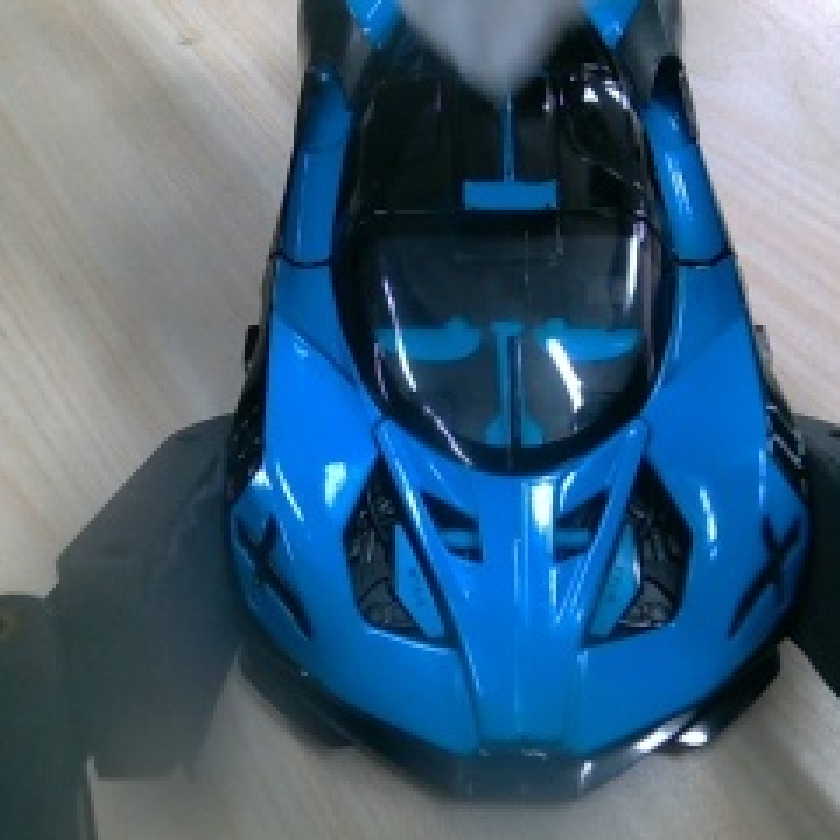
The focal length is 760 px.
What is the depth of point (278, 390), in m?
0.09
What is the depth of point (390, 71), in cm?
10.1
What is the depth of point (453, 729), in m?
0.08
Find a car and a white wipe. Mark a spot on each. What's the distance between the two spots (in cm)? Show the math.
Car: at (516, 477), depth ≈ 8.7 cm
White wipe: at (495, 36), depth ≈ 9.6 cm
Difference in the image plane ≈ 5.5 cm
Depth difference = 9.6 − 8.7 = 0.9 cm
Total distance = √(difference in the image plane² + depth difference²) = √(5.5² + 0.9²) = 5.6 cm
